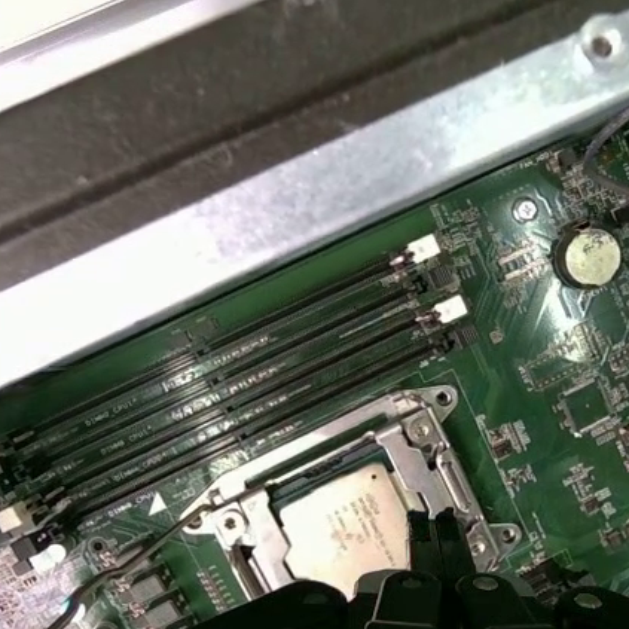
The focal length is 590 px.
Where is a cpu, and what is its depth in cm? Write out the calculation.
Pixel: (344, 519)
Edges: (289, 564), (405, 506)
Size in the image = √((405 - 289)² + (564 - 506)²) = 130 px
Real size ≈ 4.4 cm
Depth = focal length · real size / size in the image = 590 · 4.4 / 130 = 20.0 cm
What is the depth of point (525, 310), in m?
0.21
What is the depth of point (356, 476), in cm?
19.8
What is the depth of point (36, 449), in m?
0.19
